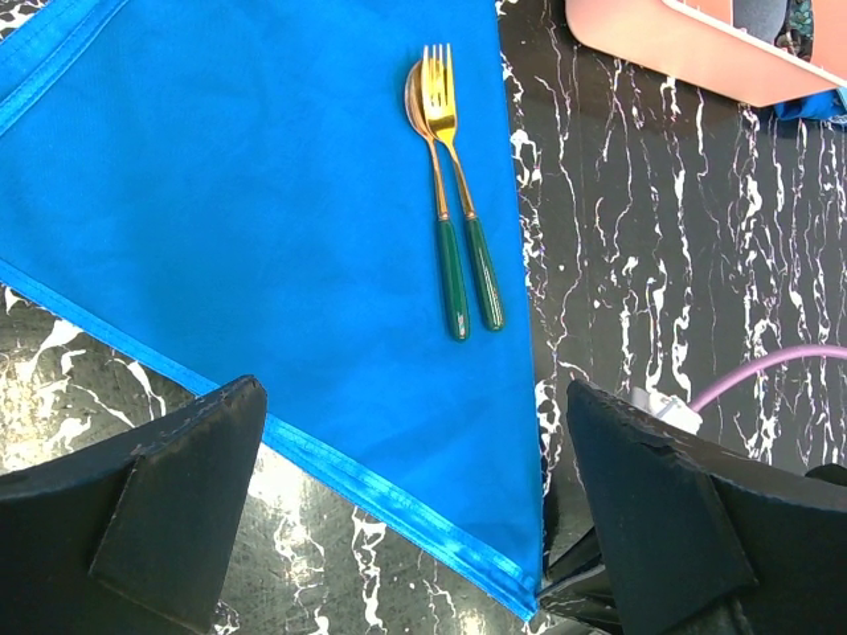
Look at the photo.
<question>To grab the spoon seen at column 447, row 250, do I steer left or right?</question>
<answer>right</answer>
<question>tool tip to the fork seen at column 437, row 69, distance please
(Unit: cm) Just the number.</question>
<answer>25.8</answer>
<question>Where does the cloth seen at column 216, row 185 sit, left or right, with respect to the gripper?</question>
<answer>left</answer>
